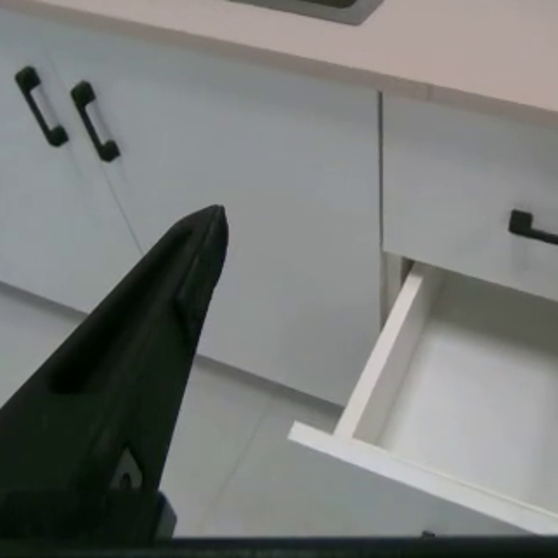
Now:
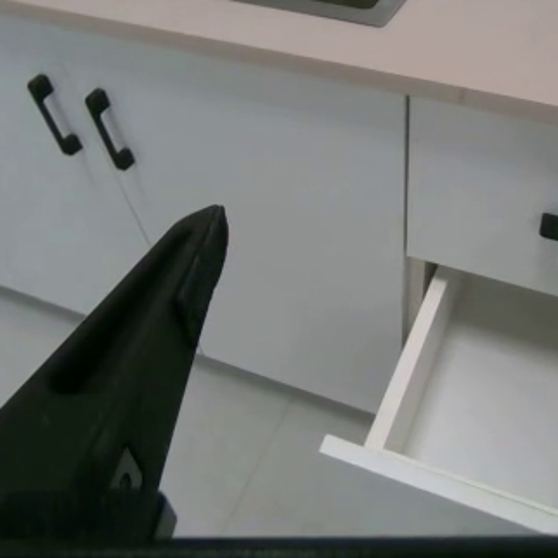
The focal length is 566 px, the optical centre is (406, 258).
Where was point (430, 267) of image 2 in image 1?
[407, 263]
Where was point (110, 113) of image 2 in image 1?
[95, 106]
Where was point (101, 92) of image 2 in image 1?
[86, 85]
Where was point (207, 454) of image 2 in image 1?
[189, 448]
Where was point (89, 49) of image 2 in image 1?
[75, 43]
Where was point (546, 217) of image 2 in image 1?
[515, 213]
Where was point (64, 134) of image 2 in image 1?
[51, 126]
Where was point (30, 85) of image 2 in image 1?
[17, 77]
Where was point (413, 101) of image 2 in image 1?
[386, 97]
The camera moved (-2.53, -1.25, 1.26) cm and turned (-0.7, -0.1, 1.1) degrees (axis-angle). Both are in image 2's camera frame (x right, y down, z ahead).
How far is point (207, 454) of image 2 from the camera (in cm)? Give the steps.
Same point in image 1: (189, 448)
Lens distortion: small
With the camera's turn undone = (189, 448) rotated by (0.7, 0.1, -1.1) degrees = (195, 444)
Disparity in x = 195 - 207 = -12 px
Pixels from centre = 195 - 406 = -211 px
Depth = (focal length * move right - pixels from centre * move ahead) / disparity = (566 * (-2.53) - (-211) * 1.26) / (-12) = (-1431.98 - (-265.86)) / (-12) = -1166.12 / (-12) = 97.2 cm
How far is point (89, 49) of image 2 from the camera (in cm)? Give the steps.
Same point in image 1: (75, 43)
Lens distortion: small
With the camera's turn undone = (75, 43) rotated by (0.7, 0.1, -1.1) degrees = (71, 42)
Disparity in x = 71 - 89 = -18 px
Pixels from centre = 71 - 406 = -335 px
Depth = (focal length * move right - pixels from centre * move ahead) / disparity = (566 * (-2.53) - (-335) * 1.26) / (-18) = (-1431.98 - (-422.1)) / (-18) = -1009.88 / (-18) = 56.1 cm
